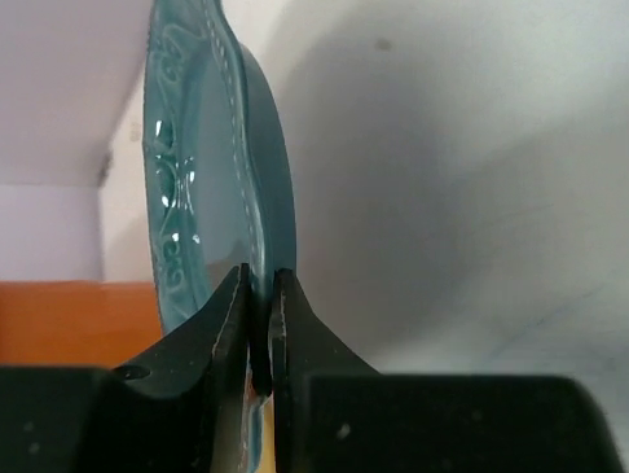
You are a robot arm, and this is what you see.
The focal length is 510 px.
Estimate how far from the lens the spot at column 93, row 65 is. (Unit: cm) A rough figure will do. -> About 57 cm.
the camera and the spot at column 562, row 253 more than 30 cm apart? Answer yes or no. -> No.
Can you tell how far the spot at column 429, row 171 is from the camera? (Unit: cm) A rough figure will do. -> About 21 cm.
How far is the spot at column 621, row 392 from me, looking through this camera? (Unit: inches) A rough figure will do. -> About 6 in.
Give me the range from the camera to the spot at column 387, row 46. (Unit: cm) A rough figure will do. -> About 23 cm.
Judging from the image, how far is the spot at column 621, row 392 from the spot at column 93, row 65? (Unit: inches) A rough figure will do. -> About 23 in.
